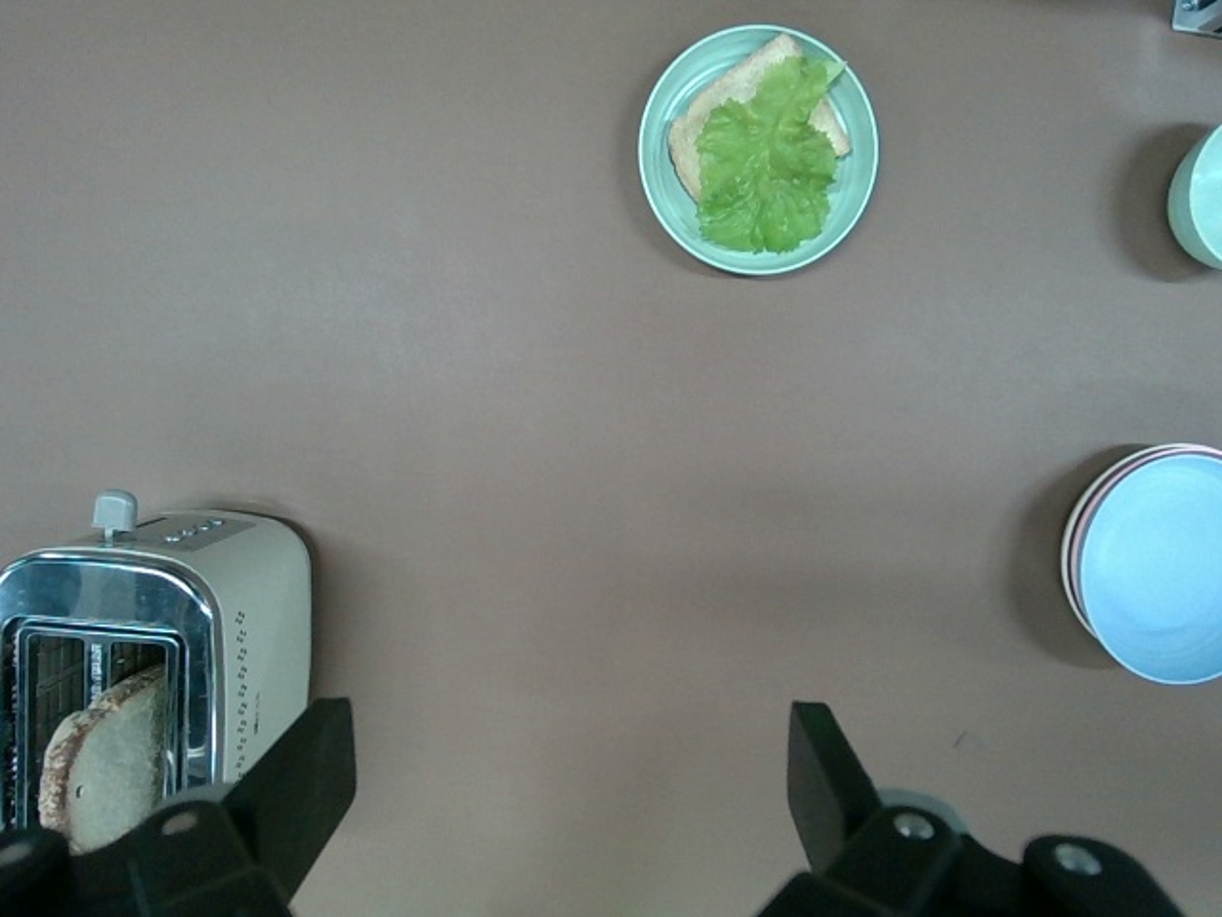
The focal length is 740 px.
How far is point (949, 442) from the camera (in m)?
0.658
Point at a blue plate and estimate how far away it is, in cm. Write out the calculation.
Position in the image: (1165, 572)
Edges: (1150, 463), (1150, 679)
Span in pixels = 679 - 463 = 216 px
True span ≈ 19.2 cm
Depth = focal length × true span / span in pixels = 740 × 19.2 / 216 = 65.8 cm
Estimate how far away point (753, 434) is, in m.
0.649
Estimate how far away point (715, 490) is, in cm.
65.3
